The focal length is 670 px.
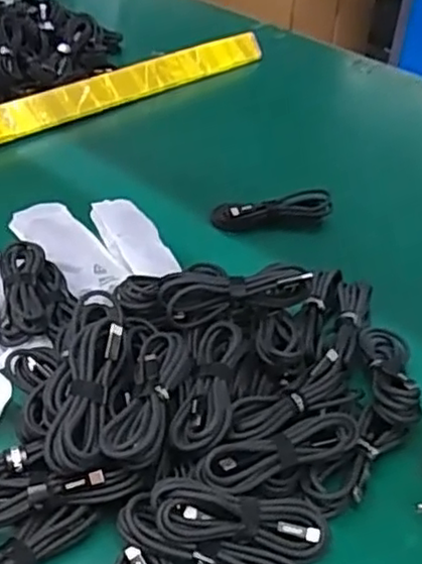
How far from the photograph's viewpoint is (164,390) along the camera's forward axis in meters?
0.43

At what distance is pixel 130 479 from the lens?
1.308 feet

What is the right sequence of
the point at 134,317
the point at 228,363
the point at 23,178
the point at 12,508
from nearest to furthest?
1. the point at 12,508
2. the point at 228,363
3. the point at 134,317
4. the point at 23,178

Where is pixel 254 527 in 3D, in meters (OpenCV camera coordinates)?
(0.025, 0.144, 0.386)

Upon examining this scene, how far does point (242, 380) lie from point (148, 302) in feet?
0.31

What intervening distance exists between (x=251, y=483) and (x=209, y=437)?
1.49 inches

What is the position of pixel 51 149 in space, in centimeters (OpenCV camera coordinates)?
(-18.8, -15.4, 81.1)

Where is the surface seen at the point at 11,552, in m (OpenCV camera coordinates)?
(-0.116, 0.157, 0.377)

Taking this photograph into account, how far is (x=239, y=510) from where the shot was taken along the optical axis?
0.39 metres

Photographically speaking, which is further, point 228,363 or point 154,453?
point 228,363

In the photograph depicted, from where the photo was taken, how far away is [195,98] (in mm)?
956

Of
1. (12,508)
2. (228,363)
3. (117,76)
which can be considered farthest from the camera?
(117,76)

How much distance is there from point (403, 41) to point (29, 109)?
1.93 meters

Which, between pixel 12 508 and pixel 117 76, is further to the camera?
pixel 117 76

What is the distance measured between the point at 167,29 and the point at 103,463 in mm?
827

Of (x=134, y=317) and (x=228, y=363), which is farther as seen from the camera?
(x=134, y=317)

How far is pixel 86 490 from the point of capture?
0.40 meters

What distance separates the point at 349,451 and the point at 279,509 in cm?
7.1

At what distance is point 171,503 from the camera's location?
37.4cm

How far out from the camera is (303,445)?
42.7cm

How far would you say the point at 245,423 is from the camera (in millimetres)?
438

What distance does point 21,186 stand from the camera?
75.8 centimetres

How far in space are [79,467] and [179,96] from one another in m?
0.66
